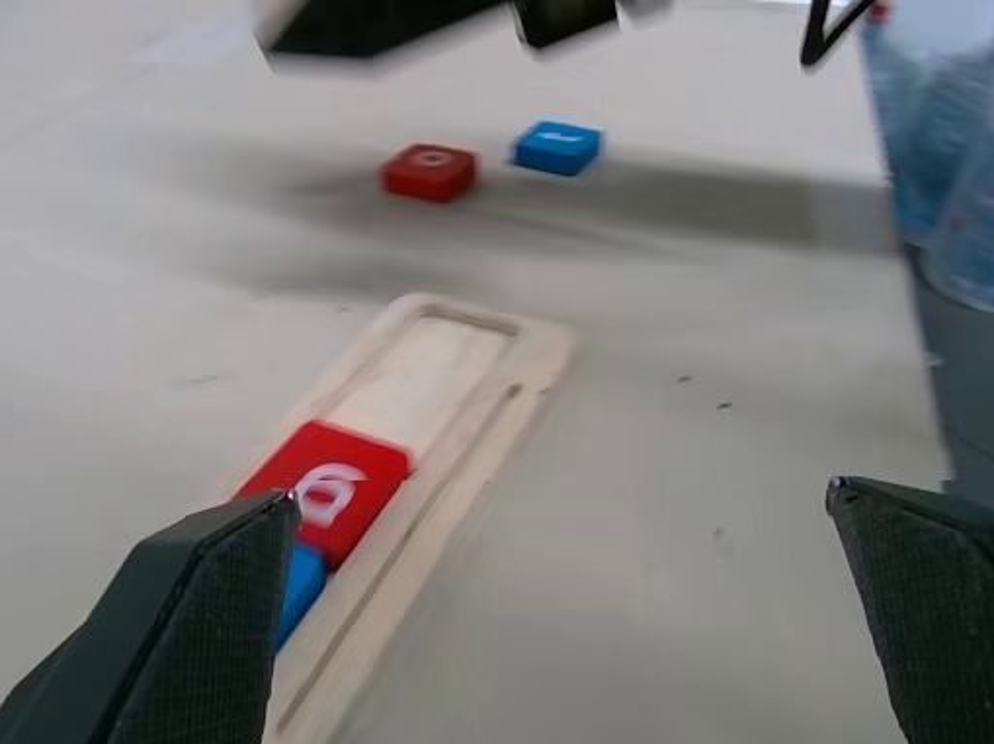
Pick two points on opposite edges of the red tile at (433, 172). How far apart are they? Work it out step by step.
Physical size: about 3.6 cm
Opposite edges: (385, 163), (473, 181)
Size in pixels = sqrt((473 - 385)^2 + (181 - 163)^2) = 90 px
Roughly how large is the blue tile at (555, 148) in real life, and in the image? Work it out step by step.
Physical size: about 3.6 cm
Opposite edges: (516, 142), (599, 155)
Size in pixels = sqrt((599 - 516)^2 + (155 - 142)^2) = 84 px
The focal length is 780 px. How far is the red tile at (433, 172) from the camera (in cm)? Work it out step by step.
Distance from the camera = focal length * physical size / size in pixels = 780 * 3.6 / 90 = 31.2 cm
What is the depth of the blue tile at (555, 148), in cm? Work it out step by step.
Distance from the camera = focal length * physical size / size in pixels = 780 * 3.6 / 84 = 33.4 cm
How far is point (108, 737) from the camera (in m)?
0.06
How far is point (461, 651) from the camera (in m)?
0.15
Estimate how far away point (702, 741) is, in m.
0.14
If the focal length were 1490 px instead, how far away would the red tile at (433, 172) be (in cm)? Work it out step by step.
Distance from the camera = focal length * physical size / size in pixels = 1490 * 3.6 / 90 = 59.6 cm
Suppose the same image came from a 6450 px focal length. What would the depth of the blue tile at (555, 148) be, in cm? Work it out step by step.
Distance from the camera = focal length * physical size / size in pixels = 6450 * 3.6 / 84 = 276.4 cm
